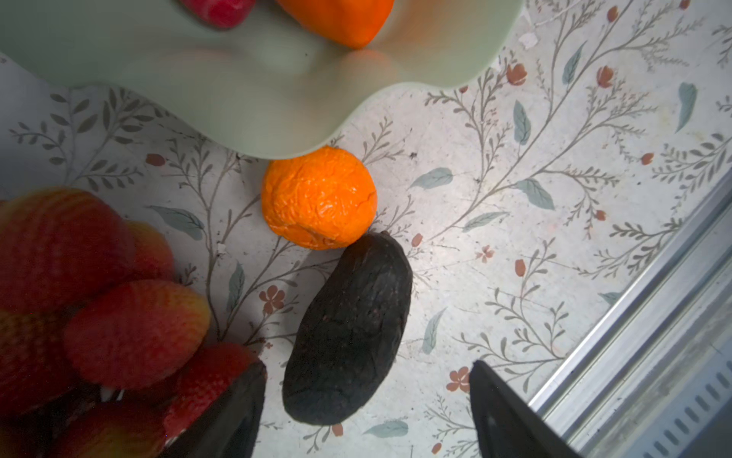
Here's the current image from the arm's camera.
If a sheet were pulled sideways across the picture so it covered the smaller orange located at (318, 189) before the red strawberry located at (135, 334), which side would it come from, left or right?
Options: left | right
right

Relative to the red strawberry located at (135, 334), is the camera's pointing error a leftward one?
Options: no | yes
no

